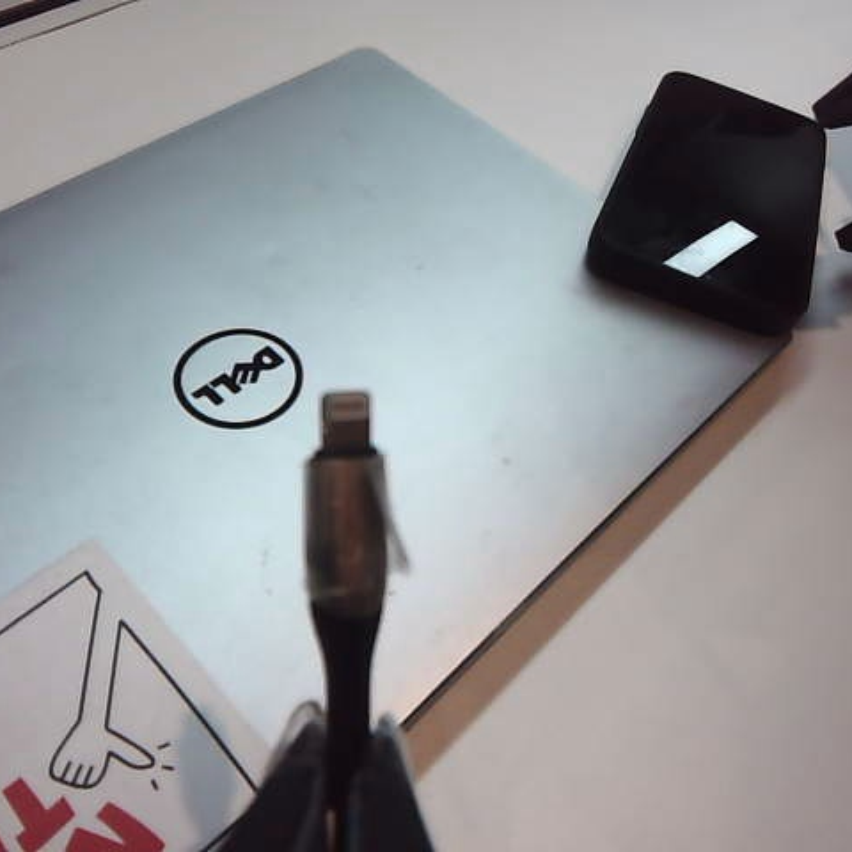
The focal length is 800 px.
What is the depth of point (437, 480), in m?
0.243
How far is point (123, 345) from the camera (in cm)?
26.1
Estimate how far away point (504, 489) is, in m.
0.243
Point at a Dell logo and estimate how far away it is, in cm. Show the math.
Position in the image: (238, 377)
Edge pixels: (174, 378), (300, 378)
Apparent size = 300 - 174 = 126 px
Physical size: about 3.9 cm
Distance = focal length * physical size / apparent size = 800 * 3.9 / 126 = 24.8 cm
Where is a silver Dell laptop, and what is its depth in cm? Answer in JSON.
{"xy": [100, 364], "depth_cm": 25.5}
